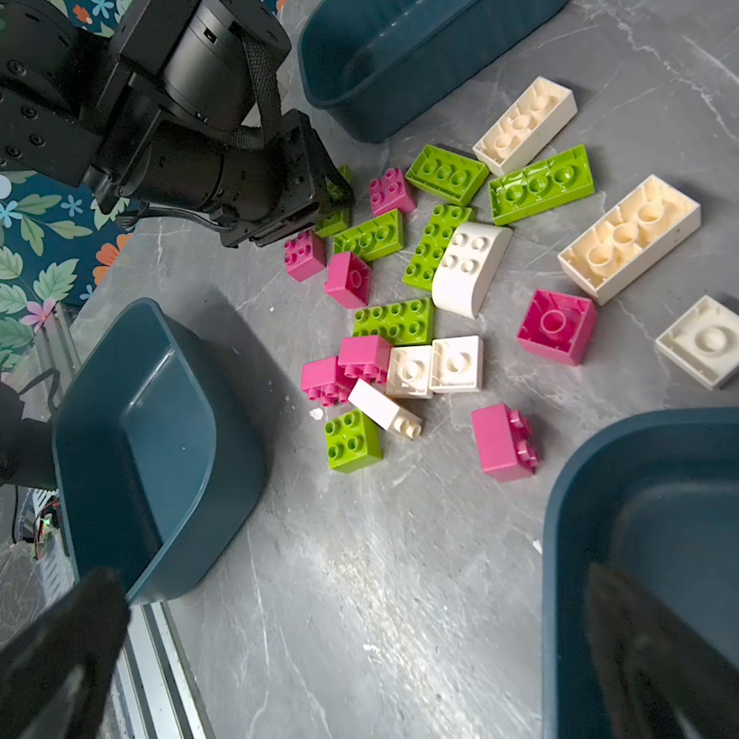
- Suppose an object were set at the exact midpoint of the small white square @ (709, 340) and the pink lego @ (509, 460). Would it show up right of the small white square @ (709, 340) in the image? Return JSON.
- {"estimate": "no"}
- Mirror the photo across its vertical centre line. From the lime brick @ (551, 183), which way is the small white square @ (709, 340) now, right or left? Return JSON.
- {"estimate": "left"}
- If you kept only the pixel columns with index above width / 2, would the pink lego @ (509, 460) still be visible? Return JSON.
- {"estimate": "yes"}
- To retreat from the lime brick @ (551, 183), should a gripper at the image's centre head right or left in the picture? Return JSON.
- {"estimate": "left"}
